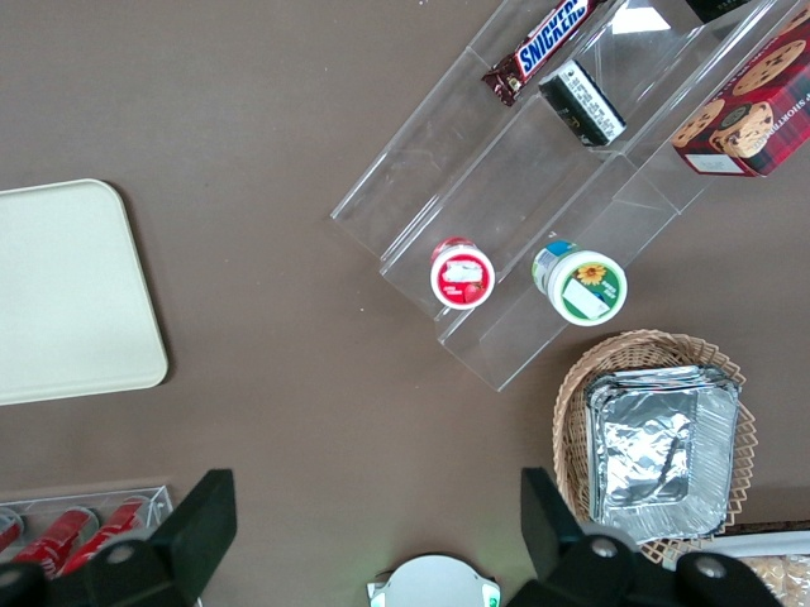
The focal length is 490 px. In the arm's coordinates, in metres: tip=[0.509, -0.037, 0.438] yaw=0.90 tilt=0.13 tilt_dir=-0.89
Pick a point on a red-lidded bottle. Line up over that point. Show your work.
Red-lidded bottle: at (462, 273)
Going straight down, the gripper lands at: (414, 257)
Error right in the picture ≈ 0.045 m
Error up in the picture ≈ 0.012 m, ignoring height (the point only appears below the landing spot because of the viewpoint)
Picture right, in the arm's axes = (cos(yaw), sin(yaw)) = (cos(0.90), sin(0.90)) = (0.622, 0.783)
Picture up, in the arm's axes = (-sin(yaw), cos(yaw)) = (-0.783, 0.622)
Move = error right × picture right + error up × picture up = 0.045 × (0.622, 0.783) + 0.012 × (-0.783, 0.622) = (0.019, 0.043) m
Target = tip + move = (0.509, -0.037) + (0.019, 0.043) = (0.528, 0.006) m
Distance to move = √(0.019² + 0.043²) = 0.047 m
Lined up before moving (within 0.02 m)? 0.047 ≥ 0.02, so no
